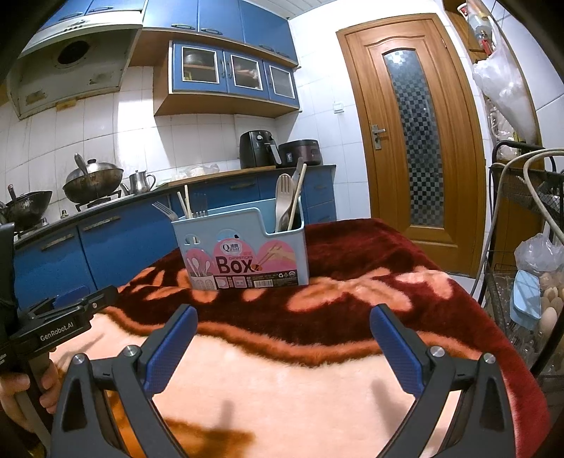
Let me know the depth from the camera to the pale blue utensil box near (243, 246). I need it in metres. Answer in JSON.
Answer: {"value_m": 0.279}
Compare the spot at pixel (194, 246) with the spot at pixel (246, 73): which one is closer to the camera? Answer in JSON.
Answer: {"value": "spot at pixel (194, 246)"}
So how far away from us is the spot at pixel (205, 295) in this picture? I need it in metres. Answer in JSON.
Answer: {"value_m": 0.291}
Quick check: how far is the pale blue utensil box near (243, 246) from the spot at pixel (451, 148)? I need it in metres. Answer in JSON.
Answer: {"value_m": 1.443}
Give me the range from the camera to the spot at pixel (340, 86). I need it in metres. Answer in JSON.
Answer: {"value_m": 1.265}
